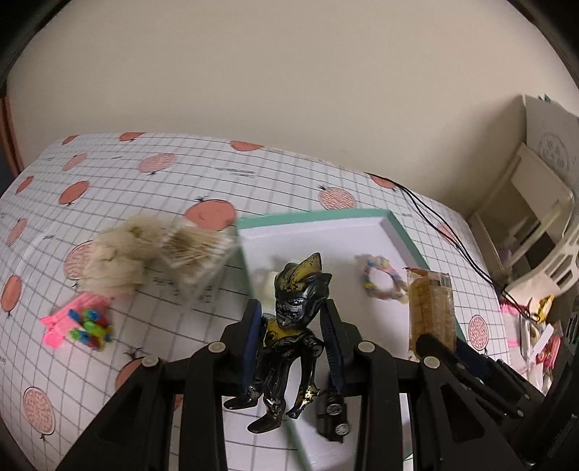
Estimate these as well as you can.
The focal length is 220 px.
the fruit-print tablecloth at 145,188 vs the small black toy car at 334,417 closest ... The small black toy car
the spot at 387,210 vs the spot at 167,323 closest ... The spot at 167,323
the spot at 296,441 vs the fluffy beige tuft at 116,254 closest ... The spot at 296,441
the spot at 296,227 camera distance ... 277mm
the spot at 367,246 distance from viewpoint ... 294mm
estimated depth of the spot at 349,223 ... 306mm
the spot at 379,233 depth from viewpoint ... 318mm
